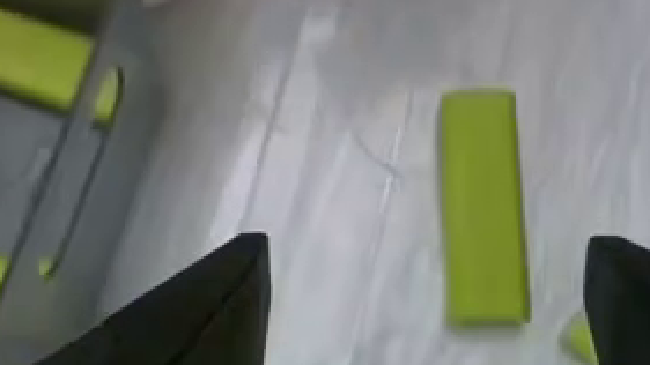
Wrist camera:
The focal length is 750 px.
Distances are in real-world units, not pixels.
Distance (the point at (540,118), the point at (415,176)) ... 0.05 m.
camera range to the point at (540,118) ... 0.26 m.
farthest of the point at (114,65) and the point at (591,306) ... The point at (114,65).
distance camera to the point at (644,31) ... 0.27 m.
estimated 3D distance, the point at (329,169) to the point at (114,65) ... 0.08 m.
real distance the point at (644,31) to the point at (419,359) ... 0.14 m.
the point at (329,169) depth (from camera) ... 0.26 m.
